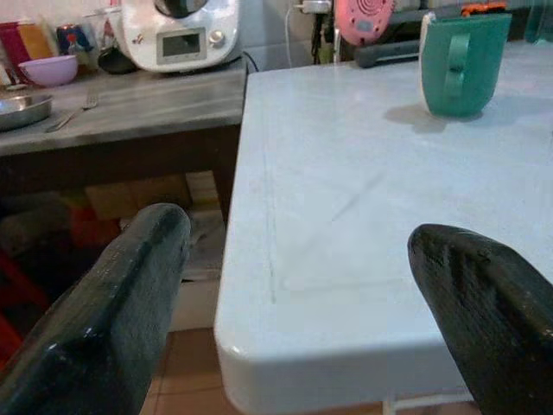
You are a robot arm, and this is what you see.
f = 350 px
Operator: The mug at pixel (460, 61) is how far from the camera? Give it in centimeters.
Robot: 31.6 centimeters.
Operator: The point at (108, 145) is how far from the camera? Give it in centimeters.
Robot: 51.0 centimeters.
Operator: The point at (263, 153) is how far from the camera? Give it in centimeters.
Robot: 34.4 centimeters.
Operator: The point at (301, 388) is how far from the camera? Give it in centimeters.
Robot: 15.1 centimeters.
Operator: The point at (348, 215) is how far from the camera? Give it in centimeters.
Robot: 23.1 centimeters.
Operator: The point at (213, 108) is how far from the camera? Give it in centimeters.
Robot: 52.2 centimeters.
